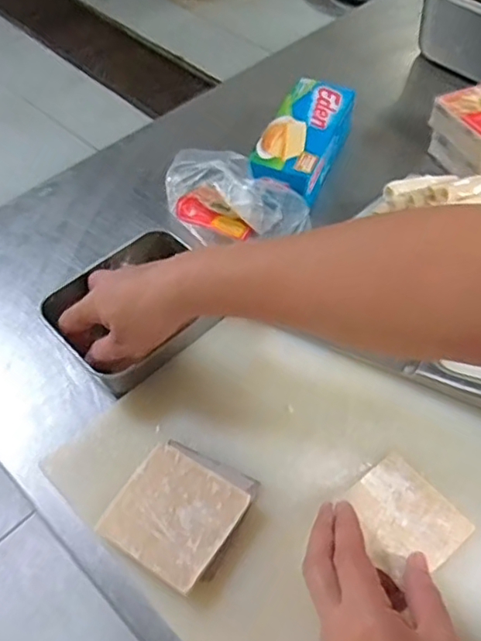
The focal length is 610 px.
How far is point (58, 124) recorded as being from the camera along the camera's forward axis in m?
2.248

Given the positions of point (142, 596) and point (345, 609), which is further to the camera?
point (142, 596)

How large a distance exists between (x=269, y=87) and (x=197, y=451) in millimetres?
476

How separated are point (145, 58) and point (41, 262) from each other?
222.3 cm

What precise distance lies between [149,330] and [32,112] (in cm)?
212.6

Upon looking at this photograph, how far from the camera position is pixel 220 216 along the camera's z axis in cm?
59.8

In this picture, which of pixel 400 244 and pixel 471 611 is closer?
pixel 400 244

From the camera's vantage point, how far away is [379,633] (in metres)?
0.317

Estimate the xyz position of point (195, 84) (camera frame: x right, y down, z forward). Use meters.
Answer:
(-0.185, -0.971, 2.510)

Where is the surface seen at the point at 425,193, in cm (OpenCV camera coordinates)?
(16.9, -11.5, 55.1)

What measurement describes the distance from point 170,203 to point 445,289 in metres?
0.366

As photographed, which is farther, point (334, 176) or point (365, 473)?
point (334, 176)

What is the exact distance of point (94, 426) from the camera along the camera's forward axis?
0.464 meters

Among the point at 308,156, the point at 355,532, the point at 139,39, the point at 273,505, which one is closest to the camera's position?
the point at 355,532

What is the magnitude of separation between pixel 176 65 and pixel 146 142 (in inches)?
80.33

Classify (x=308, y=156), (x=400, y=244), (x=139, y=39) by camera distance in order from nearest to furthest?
(x=400, y=244)
(x=308, y=156)
(x=139, y=39)

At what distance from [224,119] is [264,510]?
1.479 feet

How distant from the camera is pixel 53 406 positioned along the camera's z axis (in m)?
0.494

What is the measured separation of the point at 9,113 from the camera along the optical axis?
2262 mm

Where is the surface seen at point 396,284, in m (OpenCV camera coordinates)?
(0.080, -0.018, 0.309)

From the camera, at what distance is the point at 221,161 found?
0.576m

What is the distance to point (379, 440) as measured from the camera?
1.473 ft

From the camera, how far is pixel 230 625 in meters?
0.378
